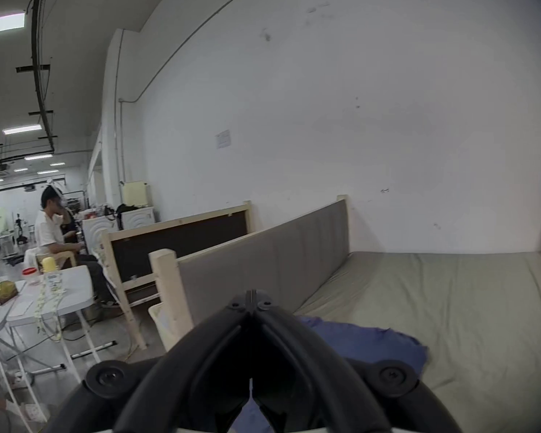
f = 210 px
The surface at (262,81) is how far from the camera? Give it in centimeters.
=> Approximately 150.2 centimeters.
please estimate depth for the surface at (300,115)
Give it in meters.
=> Maybe 1.384 meters.
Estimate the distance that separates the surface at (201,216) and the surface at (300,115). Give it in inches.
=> I get 41.0 inches.
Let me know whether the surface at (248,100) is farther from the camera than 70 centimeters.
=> yep
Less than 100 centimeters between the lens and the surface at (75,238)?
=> nope
